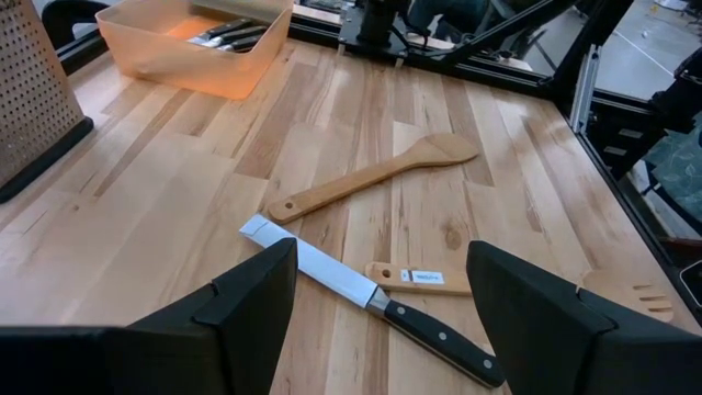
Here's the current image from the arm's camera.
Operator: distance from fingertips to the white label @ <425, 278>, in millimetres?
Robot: 219 millimetres
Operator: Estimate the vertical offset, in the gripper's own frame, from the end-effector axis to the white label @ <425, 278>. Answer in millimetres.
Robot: down by 118 millimetres
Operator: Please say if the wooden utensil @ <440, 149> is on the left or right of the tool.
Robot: right
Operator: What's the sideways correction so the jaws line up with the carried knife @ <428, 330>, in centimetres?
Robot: right by 4.7 centimetres
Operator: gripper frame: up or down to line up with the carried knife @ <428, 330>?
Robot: down
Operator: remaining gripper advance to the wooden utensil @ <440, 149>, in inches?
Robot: 14.5 inches
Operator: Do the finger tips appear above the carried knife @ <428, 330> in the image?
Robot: yes
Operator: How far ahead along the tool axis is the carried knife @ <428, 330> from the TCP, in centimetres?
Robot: 12.5 centimetres
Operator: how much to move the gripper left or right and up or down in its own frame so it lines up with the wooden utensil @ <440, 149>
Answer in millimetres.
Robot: right by 104 millimetres, down by 42 millimetres
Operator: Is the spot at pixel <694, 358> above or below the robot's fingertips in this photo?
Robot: below
